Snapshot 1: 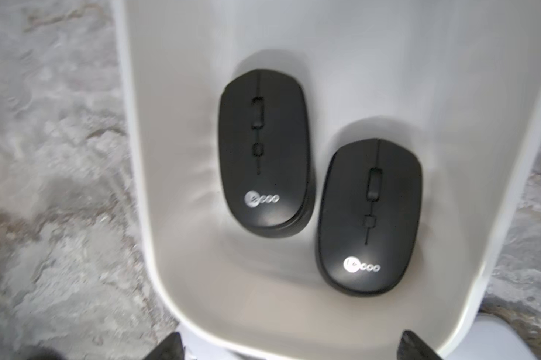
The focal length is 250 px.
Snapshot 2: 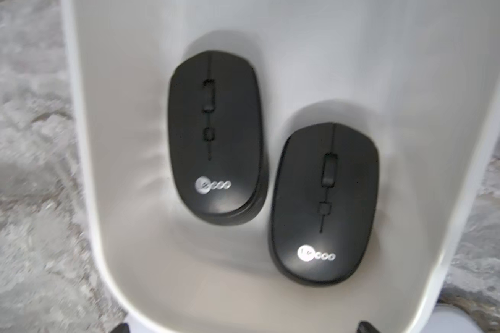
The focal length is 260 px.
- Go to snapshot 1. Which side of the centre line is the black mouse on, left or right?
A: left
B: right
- B
